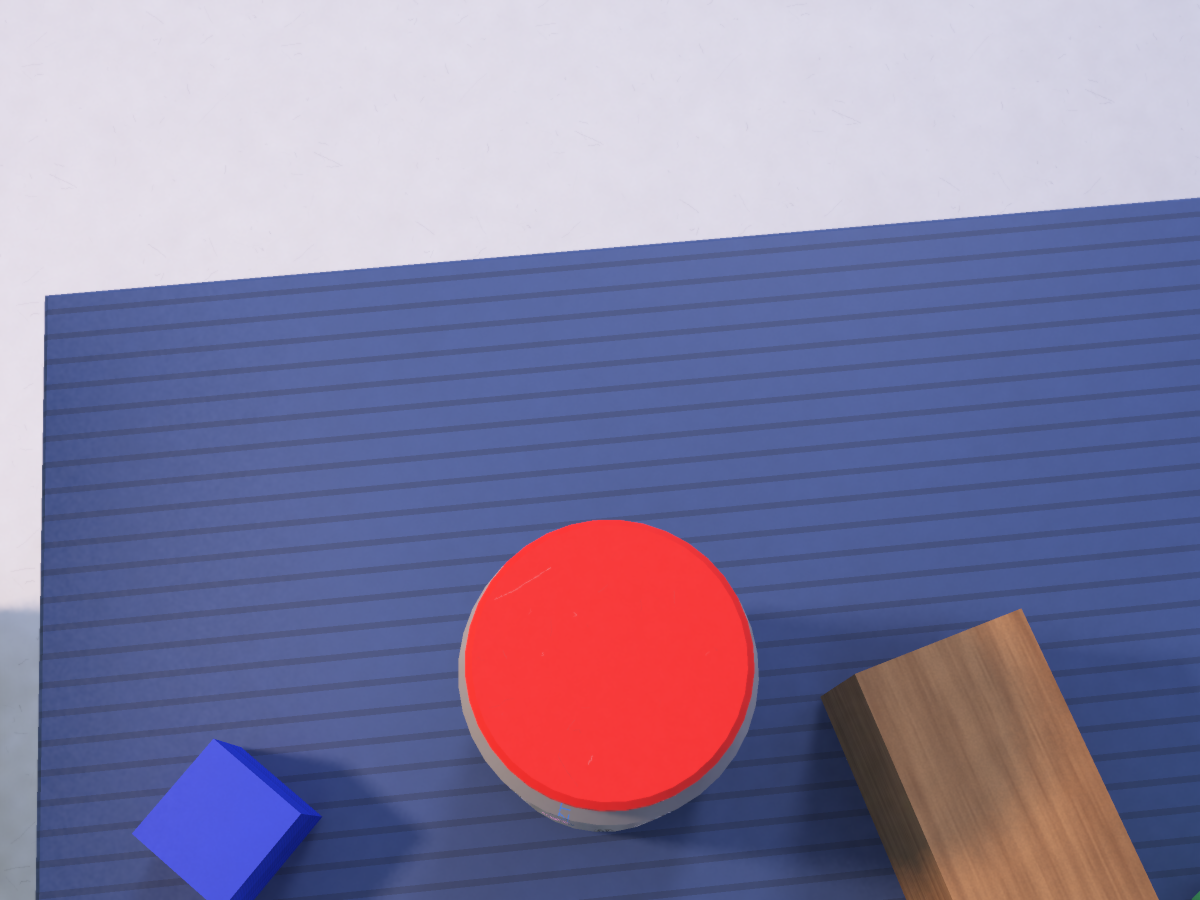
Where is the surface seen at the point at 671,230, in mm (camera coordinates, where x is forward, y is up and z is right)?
(1251, 199, 65)

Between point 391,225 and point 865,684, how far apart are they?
2.948 ft

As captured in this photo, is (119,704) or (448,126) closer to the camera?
(119,704)

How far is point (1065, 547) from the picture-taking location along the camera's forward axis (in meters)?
0.520

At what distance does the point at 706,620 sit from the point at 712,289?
21.4 cm

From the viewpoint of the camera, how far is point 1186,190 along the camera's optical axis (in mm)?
1268

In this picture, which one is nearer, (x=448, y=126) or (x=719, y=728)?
(x=719, y=728)

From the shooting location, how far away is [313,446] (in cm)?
52.8

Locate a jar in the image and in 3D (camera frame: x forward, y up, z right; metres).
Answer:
[608, 674], at (0.360, -0.058, 0.002)

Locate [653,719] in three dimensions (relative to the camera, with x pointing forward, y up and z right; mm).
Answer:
(357, -70, 14)

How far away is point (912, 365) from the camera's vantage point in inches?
21.26

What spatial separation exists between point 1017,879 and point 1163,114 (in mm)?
1053

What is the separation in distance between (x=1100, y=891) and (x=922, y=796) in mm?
60

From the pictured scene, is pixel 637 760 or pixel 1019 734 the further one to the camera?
pixel 1019 734

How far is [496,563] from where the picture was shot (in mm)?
516

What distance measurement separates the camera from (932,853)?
16.71 inches

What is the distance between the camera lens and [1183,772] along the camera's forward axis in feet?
1.633

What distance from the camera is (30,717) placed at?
44.20 inches
